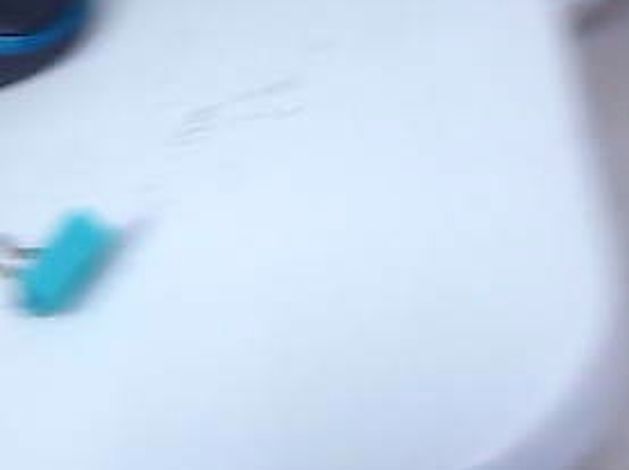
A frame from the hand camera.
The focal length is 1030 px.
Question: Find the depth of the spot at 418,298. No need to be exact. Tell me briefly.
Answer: In this image, the depth of the spot at 418,298 is roughly 21 centimetres.

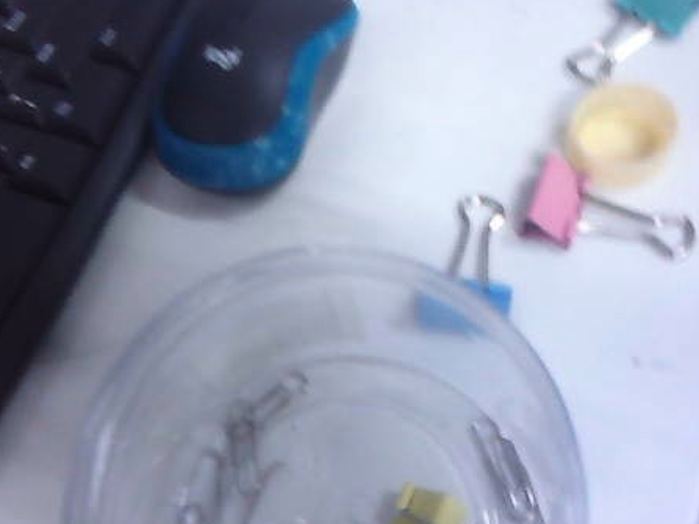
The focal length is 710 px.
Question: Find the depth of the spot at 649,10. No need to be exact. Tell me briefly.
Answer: In this image, the depth of the spot at 649,10 is roughly 26 centimetres.

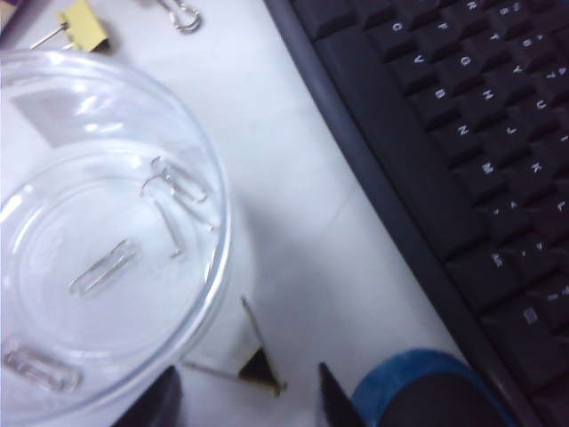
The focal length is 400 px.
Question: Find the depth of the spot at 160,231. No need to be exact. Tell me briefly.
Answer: In this image, the depth of the spot at 160,231 is roughly 17 centimetres.

